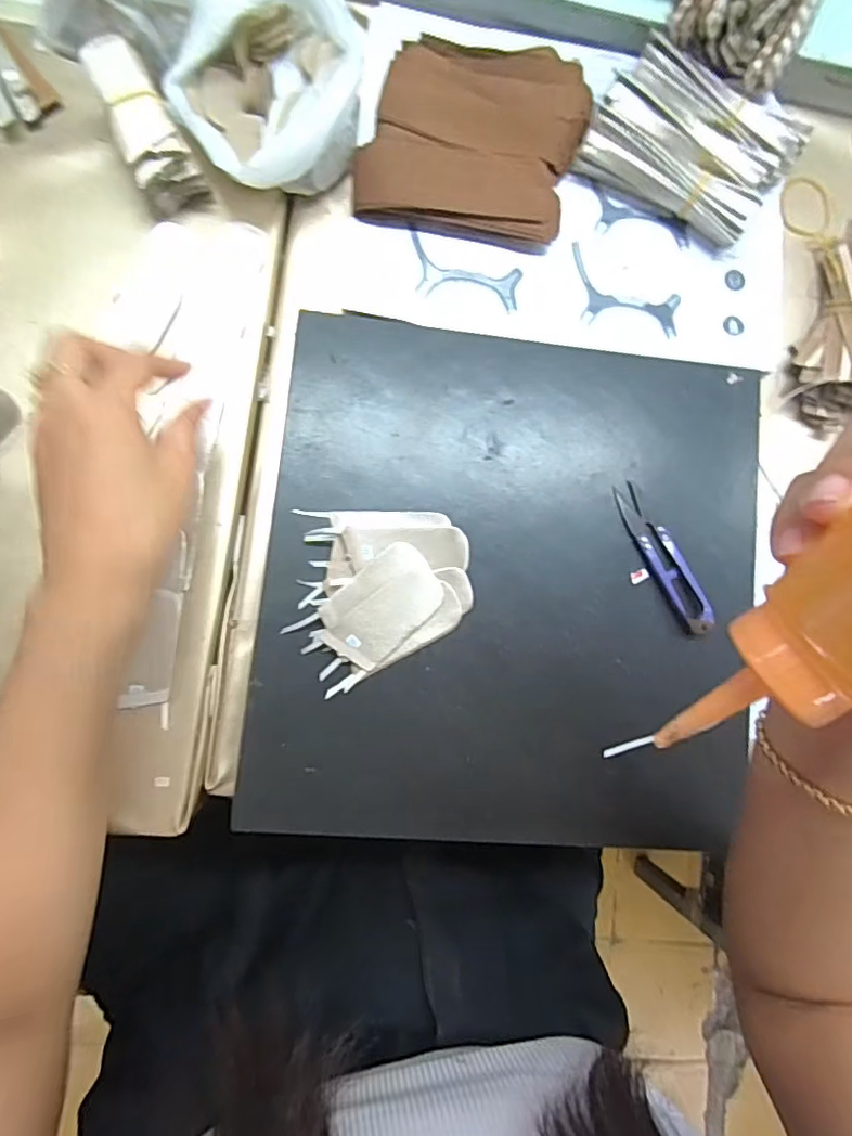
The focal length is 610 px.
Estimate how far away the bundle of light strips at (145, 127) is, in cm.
35.6
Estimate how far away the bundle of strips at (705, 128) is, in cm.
40.9
